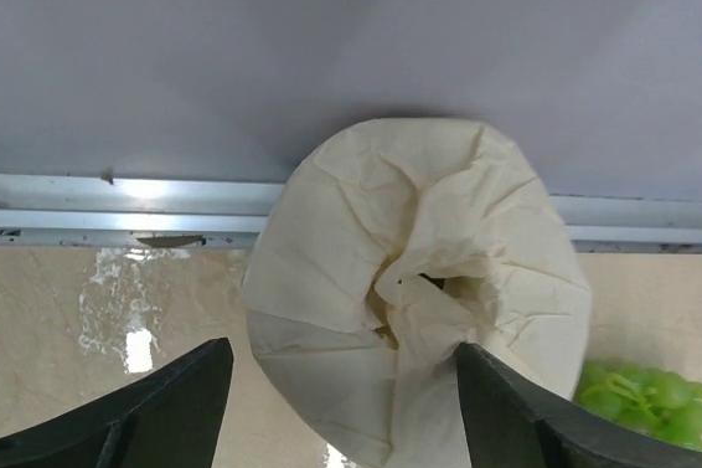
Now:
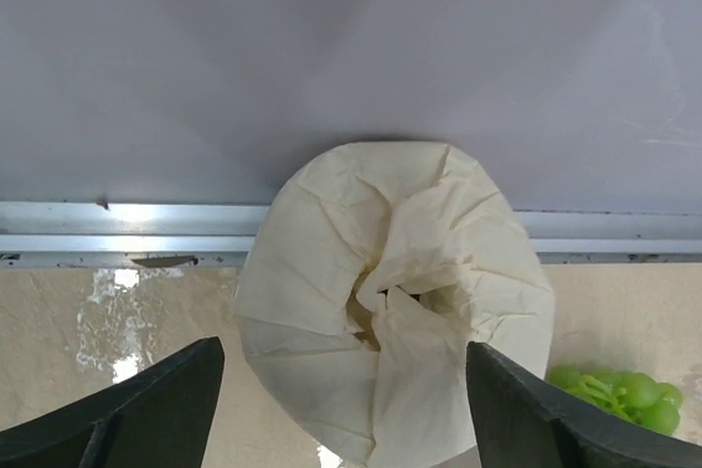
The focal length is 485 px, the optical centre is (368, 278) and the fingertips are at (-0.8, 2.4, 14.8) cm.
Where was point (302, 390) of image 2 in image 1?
[315, 390]
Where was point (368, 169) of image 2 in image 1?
[393, 148]
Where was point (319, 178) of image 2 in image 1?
[338, 157]
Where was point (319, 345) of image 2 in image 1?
[334, 343]
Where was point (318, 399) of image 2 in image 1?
[333, 400]
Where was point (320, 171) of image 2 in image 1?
[339, 150]
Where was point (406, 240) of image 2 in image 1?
[433, 229]
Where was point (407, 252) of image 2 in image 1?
[434, 242]
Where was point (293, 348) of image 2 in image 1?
[306, 345]
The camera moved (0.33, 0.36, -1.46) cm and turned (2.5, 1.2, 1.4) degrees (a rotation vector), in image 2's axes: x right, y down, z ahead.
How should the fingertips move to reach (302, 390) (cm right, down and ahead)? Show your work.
Match in image 1: (315, 390)
Lens distortion: small
Corrected for the turn = (315, 390) rotated by (-2.5, -1.2, -1.4) degrees = (307, 414)
Disparity in y = 414 - 390 = 24 px
Pixels from centre = 414 - 278 = 136 px
Depth = (focal length * move down - pixels from centre * move ahead) / disparity = (485 * 0.36 - 136 * (-1.46)) / 24 = (174.6 - (-198.56)) / 24 = 373.16 / 24 = 15.5 cm
Right of the camera = (x - centre x) * depth / focal length = (302 - 368) * 15.5 / 485 = -2.1 cm
Down from the camera = (y - centre y) * depth / focal length = (390 - 278) * 15.5 / 485 = 3.6 cm
From the fingertips = (right, down, depth) - fingertips = (-2.1, 3.6, 15.5) - (-0.8, 2.4, 14.8) = (-1.3, 1.2, 0.7) cm
Between the fingers? maybe
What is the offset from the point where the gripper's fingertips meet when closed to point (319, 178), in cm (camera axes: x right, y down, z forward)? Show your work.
Match in image 1: (338, 157)
Lens distortion: small
Corrected for the turn = (338, 157) rotated by (-2.5, -1.2, -1.4) degrees = (325, 180)
Disparity in x = 325 - 319 = 6 px, too small to triangulate
Estimated depth ≈ 16.6 cm
Right of the camera = (x - centre x) * depth / focal length = (319 - 368) * 16.6 / 485 = -1.7 cm
Down from the camera = (y - centre y) * depth / focal length = (178 - 278) * 16.6 / 485 = -3.4 cm
From the fingertips = (right, down, depth) - fingertips = (-1.7, -3.4, 16.6) - (-0.8, 2.4, 14.8) = (-0.9, -5.8, 1.8) cm
Between the fingers? no
